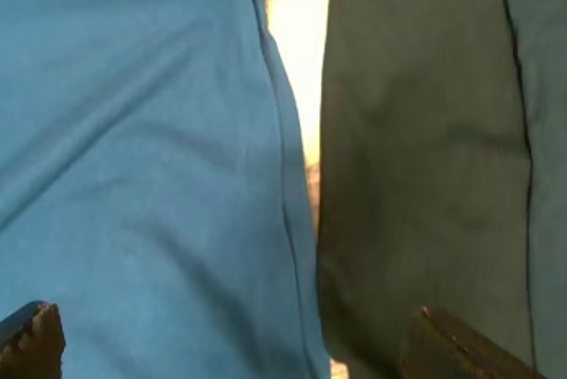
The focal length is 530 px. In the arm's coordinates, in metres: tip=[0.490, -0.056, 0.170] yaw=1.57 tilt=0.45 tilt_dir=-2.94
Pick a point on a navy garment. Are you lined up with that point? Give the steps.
Navy garment: pixel (4, 132)
Where the gripper would land: (266, 211)
Error right in the image: about -0.142 m
Error up in the image: about 0.040 m
Image right, in the arm's axes = (cos(yaw), sin(yaw)) = (cos(1.57), sin(1.57)) = (0.001, 1.000)
Image up, in the arm's axes = (-sin(yaw), cos(yaw)) = (-1.000, 0.001)
Move = error right * image right + error up * image up = -0.142 * (0.001, 1.000) + 0.040 * (-1.000, 0.001) = (-0.040, -0.142) m
New position = tip + move = (0.490, -0.056) + (-0.040, -0.142) = (0.450, -0.198) m
Distance to move = sqrt((-0.040)^2 + (-0.142)^2) = 0.148 m
Lined up (within 0.02 m)? 0.148 >= 0.02, so no
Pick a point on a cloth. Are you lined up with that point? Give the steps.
Cloth: pixel (423, 148)
Where the gripper would land: (266, 211)
Error right in the image: about 0.075 m
Error up in the image: about 0.033 m
Image right, in the arm's axes = (cos(yaw), sin(yaw)) = (cos(1.57), sin(1.57)) = (0.001, 1.000)
Image up, in the arm's axes = (-sin(yaw), cos(yaw)) = (-1.000, 0.001)
Move = error right * image right + error up * image up = 0.075 * (0.001, 1.000) + 0.033 * (-1.000, 0.001) = (-0.033, 0.075) m
New position = tip + move = (0.490, -0.056) + (-0.033, 0.075) = (0.457, 0.019) m
Distance to move = sqrt((-0.033)^2 + 0.075^2) = 0.082 m
Lined up (within 0.02 m)? 0.082 >= 0.02, so no
